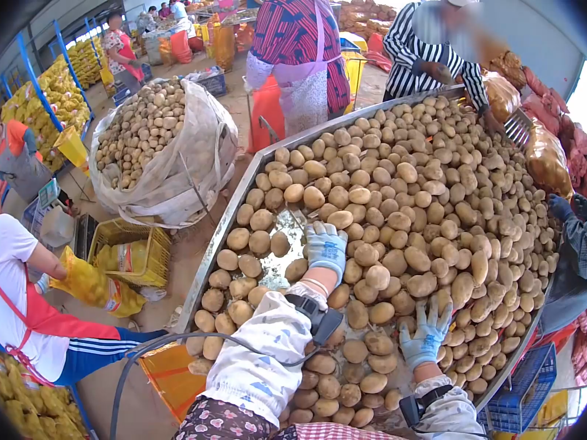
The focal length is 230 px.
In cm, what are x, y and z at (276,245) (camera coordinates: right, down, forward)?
(-4.1, 6.2, 53.5)

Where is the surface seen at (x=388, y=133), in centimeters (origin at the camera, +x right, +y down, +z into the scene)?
(32.5, -29.8, 68.4)

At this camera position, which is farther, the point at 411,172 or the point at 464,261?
the point at 411,172

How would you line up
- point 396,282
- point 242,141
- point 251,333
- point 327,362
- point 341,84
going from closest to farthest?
point 251,333 < point 327,362 < point 396,282 < point 341,84 < point 242,141

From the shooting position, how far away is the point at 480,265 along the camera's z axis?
1.208ft

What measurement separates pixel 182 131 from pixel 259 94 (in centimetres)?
42.5

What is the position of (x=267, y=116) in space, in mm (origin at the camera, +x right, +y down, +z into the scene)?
(-145, -580, 1162)

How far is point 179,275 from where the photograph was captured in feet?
4.110

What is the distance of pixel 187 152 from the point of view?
99.4 centimetres

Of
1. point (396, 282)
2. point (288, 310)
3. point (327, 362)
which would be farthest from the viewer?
point (396, 282)

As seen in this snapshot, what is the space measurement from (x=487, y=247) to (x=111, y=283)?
5.142 feet

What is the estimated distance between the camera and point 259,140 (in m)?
1.339

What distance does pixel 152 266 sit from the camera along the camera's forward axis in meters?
1.065

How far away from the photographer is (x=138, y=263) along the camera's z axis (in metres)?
1.051

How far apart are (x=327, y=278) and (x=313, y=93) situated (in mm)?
698

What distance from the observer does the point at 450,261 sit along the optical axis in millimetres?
411

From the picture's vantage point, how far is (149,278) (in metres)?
1.027

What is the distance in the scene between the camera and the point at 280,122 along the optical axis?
114.1cm

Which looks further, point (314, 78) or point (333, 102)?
point (333, 102)

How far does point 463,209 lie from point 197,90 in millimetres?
1392

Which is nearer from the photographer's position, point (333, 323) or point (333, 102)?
point (333, 323)

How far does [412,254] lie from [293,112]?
725 millimetres

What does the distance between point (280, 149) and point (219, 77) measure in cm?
202.5
